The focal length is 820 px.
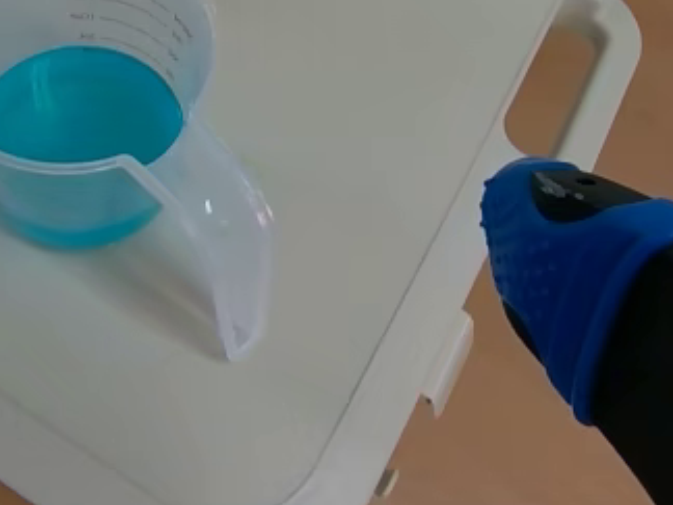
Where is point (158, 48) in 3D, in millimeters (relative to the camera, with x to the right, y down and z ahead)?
(-63, -73, 282)

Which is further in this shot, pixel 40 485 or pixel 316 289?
pixel 316 289

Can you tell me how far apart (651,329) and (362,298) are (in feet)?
0.793

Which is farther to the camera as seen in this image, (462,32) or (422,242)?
(462,32)

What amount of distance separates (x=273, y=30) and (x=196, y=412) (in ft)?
0.579

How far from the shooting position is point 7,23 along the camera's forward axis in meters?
0.279

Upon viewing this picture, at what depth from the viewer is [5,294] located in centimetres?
29.8

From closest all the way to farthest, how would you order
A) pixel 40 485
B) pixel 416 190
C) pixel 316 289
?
1. pixel 40 485
2. pixel 316 289
3. pixel 416 190

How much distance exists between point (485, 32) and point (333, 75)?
0.272ft

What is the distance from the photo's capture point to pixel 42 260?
30.6 centimetres

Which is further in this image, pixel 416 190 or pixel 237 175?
pixel 416 190

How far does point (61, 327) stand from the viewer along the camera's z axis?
0.981 feet

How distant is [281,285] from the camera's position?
32.6 cm

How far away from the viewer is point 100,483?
0.284m

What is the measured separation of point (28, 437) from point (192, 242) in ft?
0.331

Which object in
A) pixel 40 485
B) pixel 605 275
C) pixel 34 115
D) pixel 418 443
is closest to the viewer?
pixel 605 275

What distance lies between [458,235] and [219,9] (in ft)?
0.488

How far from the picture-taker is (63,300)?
30.3 centimetres

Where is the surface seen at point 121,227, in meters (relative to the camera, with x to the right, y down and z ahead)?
(-0.082, -0.009, 0.305)

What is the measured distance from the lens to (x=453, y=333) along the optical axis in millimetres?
349

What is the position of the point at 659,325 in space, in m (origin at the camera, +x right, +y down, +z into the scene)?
(0.033, 0.007, 0.091)

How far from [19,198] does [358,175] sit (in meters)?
0.145

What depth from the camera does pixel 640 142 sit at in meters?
0.707
